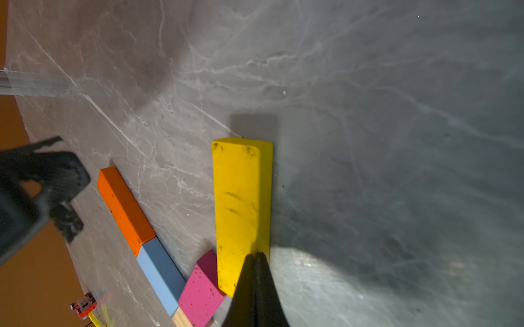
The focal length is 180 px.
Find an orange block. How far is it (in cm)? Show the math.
Pixel: (130, 217)
Edges: (103, 169), (144, 243)
Span in the image = √((144 - 103)² + (243 - 169)²) = 85 px
Real span ≈ 8.7 cm
Distance from the camera = focal length · real span / span in the image = 180 · 8.7 / 85 = 18.4 cm
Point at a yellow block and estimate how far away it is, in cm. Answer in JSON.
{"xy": [243, 158], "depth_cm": 8.7}
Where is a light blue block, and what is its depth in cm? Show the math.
Pixel: (166, 279)
Edges: (143, 243), (178, 299)
Span in the image = √((178 - 143)² + (299 - 243)²) = 66 px
Real span ≈ 5.6 cm
Distance from the camera = focal length · real span / span in the image = 180 · 5.6 / 66 = 15.3 cm
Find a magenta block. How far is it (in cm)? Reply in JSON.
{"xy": [201, 300], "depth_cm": 13.4}
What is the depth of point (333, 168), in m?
0.081
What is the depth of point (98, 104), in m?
0.196
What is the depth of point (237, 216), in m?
0.096
